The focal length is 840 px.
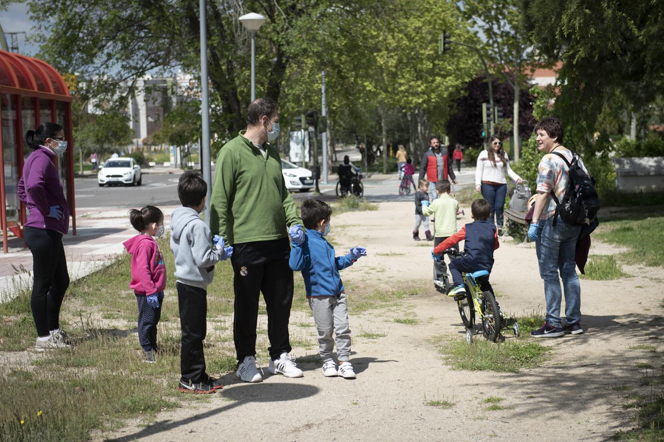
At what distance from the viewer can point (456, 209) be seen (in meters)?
10.1

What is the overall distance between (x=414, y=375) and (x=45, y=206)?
333cm

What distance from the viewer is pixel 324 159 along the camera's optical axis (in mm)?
41688

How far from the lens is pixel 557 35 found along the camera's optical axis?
24.7ft

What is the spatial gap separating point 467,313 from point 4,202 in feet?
28.5

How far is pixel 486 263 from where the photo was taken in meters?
7.19

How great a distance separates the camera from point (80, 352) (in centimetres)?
662

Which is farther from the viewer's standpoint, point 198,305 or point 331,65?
point 331,65

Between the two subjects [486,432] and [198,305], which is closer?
[486,432]

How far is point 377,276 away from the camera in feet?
36.3

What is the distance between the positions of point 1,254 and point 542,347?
982cm

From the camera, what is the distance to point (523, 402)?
5.22 metres

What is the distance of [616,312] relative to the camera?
27.1 feet

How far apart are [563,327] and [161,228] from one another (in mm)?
3577

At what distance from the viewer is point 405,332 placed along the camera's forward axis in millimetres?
7746

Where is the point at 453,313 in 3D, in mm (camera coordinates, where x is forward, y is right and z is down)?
(8648, 1246, 953)

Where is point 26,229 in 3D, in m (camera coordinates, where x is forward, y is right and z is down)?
(6.99, -2.54, 0.07)

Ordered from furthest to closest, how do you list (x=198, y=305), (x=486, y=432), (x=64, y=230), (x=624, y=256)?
(x=624, y=256)
(x=64, y=230)
(x=198, y=305)
(x=486, y=432)

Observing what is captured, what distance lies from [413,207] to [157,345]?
55.6 feet

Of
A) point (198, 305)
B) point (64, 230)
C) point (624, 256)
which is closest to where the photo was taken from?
point (198, 305)

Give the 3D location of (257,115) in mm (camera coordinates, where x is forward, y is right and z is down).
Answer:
(5820, -512, -733)

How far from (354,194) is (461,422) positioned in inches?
884

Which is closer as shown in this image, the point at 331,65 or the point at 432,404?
the point at 432,404
